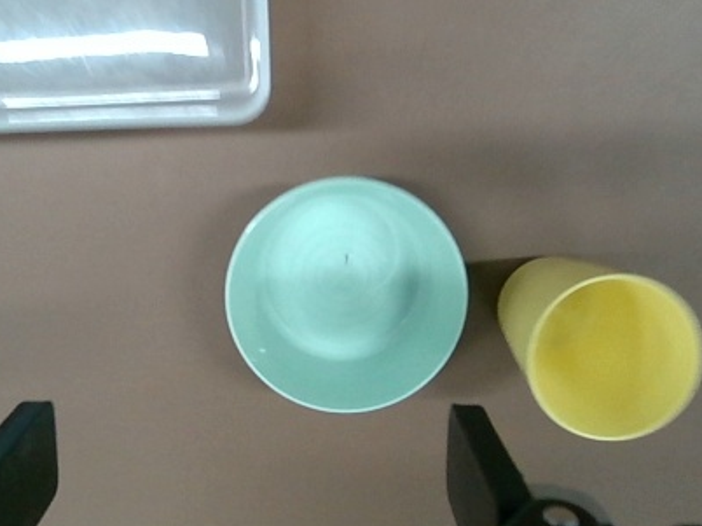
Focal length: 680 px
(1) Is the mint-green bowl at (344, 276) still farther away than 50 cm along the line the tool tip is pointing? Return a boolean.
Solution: False
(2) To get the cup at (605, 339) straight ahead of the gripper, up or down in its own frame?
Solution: Down.
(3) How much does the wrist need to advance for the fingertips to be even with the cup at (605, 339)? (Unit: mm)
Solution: Roughly 191 mm.
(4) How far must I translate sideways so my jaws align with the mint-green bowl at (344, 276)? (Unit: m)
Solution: 0.038 m to the right.
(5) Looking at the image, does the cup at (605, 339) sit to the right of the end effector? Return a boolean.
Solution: True
